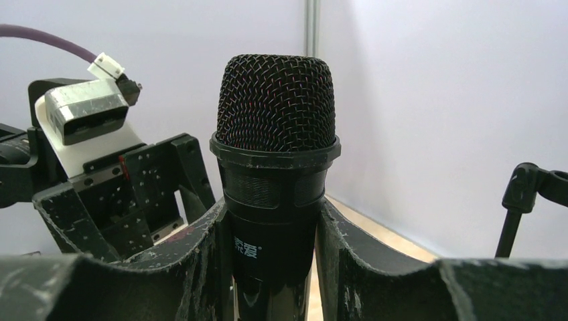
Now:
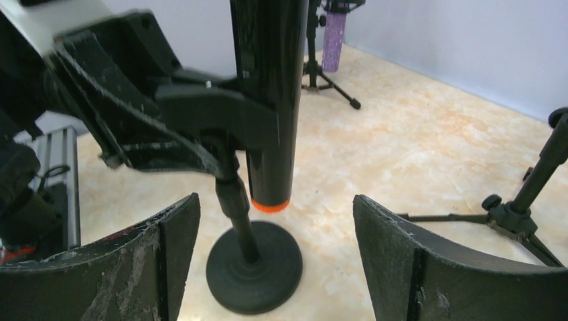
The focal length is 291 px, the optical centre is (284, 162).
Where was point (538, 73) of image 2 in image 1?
[470, 236]
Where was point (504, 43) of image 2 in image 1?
[441, 207]
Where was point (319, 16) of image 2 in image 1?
hidden
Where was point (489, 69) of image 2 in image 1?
[433, 227]
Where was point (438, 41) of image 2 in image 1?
[390, 198]
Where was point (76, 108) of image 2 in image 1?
moved
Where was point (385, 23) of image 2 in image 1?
[347, 176]
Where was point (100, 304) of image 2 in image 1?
on the gripper
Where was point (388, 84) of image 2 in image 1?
hidden
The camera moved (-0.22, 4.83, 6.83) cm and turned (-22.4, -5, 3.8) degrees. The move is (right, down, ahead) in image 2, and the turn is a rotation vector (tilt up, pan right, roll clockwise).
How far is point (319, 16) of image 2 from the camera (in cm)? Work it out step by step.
Same point in image 1: hidden, so can't triangulate
Depth by eye ≈ 53.1 cm
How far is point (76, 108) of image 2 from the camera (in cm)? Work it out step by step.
Same point in image 1: it moved, so can't triangulate
Depth by eye ≈ 20.0 cm
